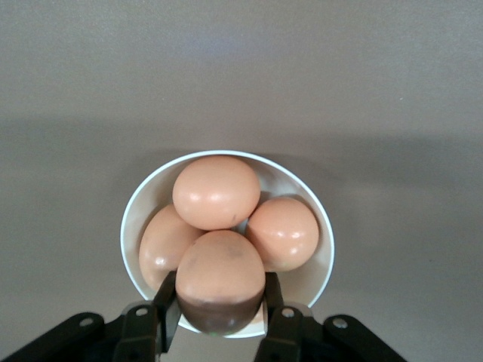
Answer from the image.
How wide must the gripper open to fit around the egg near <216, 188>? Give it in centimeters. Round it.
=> It's about 5 cm across.
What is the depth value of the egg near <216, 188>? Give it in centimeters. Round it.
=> Close to 15 cm.
